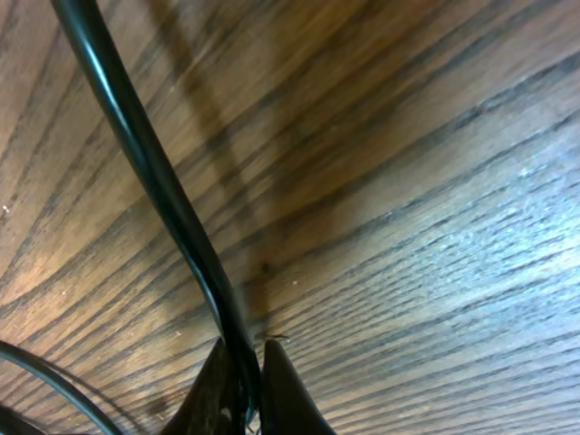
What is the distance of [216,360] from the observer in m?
0.076

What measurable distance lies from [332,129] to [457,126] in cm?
2.1

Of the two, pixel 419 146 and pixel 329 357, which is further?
pixel 329 357

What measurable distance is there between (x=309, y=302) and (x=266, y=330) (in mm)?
16

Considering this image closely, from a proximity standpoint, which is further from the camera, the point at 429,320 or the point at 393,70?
the point at 429,320

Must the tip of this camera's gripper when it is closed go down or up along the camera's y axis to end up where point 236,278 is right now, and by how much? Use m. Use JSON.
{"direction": "up", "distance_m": 0.020}

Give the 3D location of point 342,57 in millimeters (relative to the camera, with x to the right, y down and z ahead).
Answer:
(9, -27, 66)

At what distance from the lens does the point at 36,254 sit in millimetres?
102

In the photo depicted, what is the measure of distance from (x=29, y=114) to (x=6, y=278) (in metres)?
0.057

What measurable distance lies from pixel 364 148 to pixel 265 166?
1.9cm

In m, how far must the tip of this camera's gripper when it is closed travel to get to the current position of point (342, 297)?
0.025

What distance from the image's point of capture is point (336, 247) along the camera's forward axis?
0.279 feet

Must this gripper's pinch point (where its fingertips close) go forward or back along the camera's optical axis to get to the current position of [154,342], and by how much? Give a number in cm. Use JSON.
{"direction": "forward", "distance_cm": 1.8}

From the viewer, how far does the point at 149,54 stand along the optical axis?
0.070m

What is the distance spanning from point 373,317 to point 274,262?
0.027 meters

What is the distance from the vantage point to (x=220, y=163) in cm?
7.9

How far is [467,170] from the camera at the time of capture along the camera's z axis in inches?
2.85

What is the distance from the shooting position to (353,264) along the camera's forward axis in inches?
3.41

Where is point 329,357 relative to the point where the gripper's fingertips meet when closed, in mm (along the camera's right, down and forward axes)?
(18, 2, 9)

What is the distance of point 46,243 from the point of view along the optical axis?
0.325 ft

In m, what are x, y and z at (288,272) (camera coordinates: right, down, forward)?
(-0.001, 0.013, 0.091)

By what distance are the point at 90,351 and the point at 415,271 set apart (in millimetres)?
102

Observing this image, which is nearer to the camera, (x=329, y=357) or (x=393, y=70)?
(x=393, y=70)

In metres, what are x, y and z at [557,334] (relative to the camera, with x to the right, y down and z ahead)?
(0.057, 0.025, 0.088)

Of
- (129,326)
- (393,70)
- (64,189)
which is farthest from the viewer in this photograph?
(129,326)

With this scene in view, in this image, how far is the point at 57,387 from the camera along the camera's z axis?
0.132m

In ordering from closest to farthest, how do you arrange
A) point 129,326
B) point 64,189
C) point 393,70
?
point 393,70, point 64,189, point 129,326
